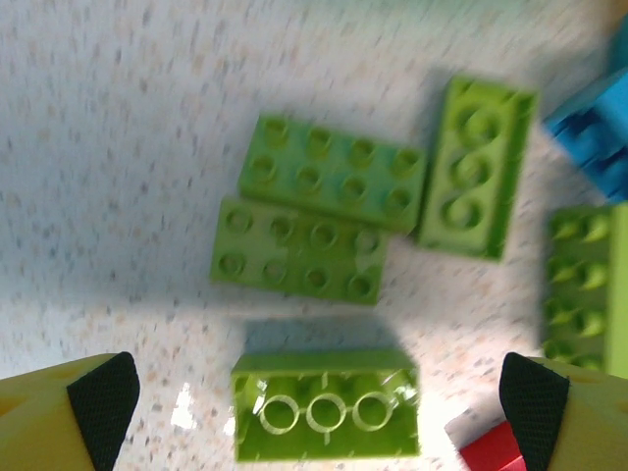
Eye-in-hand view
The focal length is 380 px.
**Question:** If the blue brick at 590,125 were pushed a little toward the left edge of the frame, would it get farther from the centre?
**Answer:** no

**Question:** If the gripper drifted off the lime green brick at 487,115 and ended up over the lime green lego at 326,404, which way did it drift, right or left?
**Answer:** left

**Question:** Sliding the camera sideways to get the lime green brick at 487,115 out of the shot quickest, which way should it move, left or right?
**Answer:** left

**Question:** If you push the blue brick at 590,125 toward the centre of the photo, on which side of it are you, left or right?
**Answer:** right

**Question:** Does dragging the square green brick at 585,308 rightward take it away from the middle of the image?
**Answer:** yes

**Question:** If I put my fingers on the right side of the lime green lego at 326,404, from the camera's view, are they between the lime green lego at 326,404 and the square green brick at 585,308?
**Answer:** yes

